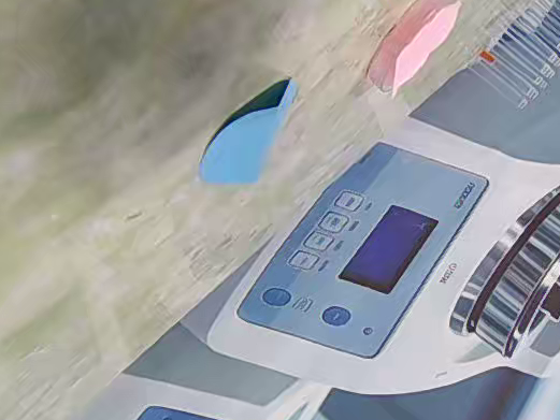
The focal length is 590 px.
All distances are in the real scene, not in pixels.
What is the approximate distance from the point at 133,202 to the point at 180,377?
0.349 m

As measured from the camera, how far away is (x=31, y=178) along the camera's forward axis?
22.8 centimetres

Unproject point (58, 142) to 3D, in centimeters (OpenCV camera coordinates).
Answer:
(-7.4, -2.2, 22.4)

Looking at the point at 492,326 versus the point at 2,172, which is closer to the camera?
the point at 2,172

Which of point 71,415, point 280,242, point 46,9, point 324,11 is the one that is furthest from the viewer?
point 280,242

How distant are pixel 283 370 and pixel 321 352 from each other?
4.6 centimetres

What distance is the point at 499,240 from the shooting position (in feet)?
2.422

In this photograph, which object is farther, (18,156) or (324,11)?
(324,11)

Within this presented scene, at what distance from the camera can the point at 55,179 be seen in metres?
0.239

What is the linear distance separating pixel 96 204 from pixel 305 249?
0.435m

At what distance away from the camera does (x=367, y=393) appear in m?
0.616

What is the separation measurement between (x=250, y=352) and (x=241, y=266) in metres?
0.100

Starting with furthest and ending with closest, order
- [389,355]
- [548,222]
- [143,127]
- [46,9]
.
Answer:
1. [548,222]
2. [389,355]
3. [143,127]
4. [46,9]

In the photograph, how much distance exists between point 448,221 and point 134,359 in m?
0.414

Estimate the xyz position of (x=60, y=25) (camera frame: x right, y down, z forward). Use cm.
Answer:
(-5.9, -5.1, 18.4)

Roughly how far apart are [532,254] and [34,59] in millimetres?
690

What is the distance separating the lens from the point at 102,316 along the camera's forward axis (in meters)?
0.399

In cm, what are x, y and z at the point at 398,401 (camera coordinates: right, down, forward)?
(12.9, 20.9, 61.4)

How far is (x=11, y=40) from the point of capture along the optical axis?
0.174 m

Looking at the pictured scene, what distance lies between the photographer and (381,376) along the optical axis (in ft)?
2.056

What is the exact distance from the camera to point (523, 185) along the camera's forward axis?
79.4 cm

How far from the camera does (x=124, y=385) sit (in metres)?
0.599

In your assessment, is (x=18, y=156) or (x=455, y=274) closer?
(x=18, y=156)
